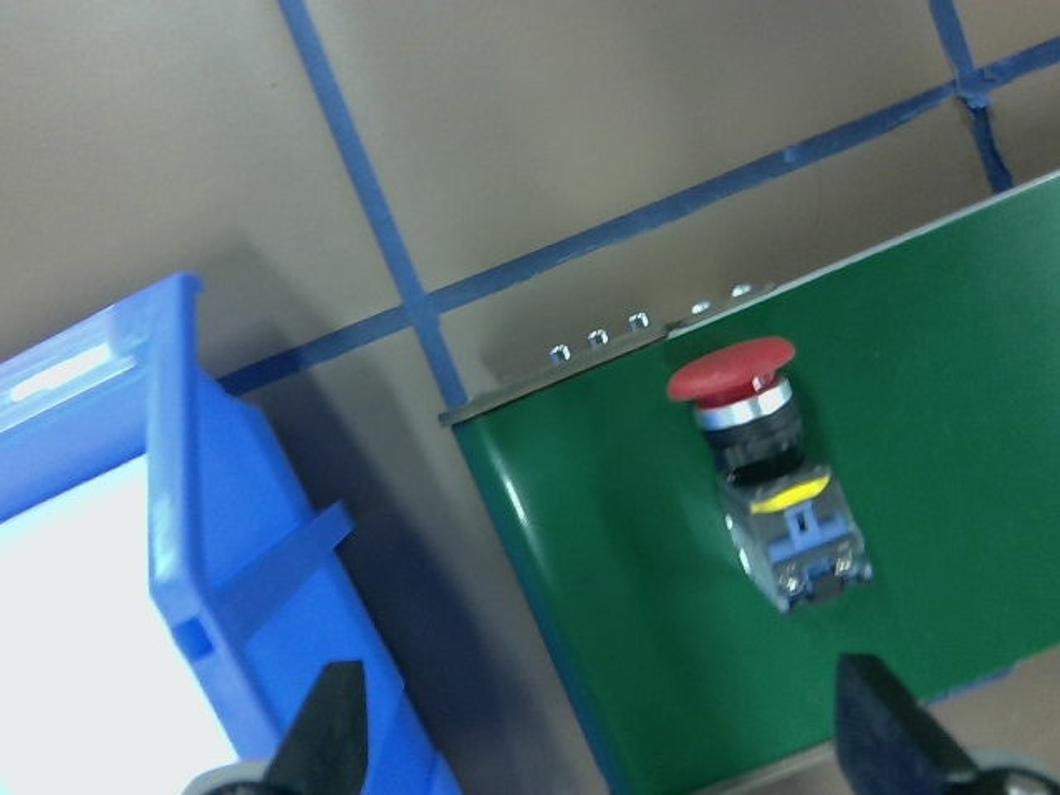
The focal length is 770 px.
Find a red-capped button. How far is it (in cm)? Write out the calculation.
Position in the image: (737, 371)
Edges: (670, 396), (793, 352)
Apparent span = √((793 - 670)² + (396 - 352)²) = 131 px
Real span ≈ 4.1 cm
Distance = focal length · real span / apparent span = 770 · 4.1 / 131 = 24.1 cm
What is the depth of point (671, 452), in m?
0.254
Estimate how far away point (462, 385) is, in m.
0.322
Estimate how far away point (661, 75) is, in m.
0.312
